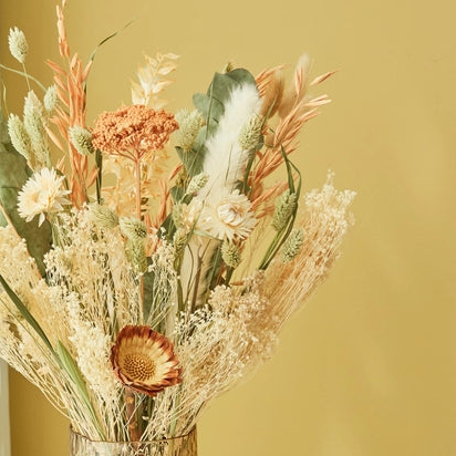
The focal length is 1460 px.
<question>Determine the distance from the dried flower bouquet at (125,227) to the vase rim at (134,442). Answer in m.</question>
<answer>0.21 m</answer>
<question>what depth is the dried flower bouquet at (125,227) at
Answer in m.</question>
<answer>1.19 m</answer>
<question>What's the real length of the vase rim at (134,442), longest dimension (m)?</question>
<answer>0.11 m</answer>
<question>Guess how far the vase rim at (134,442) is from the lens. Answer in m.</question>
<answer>1.29 m</answer>
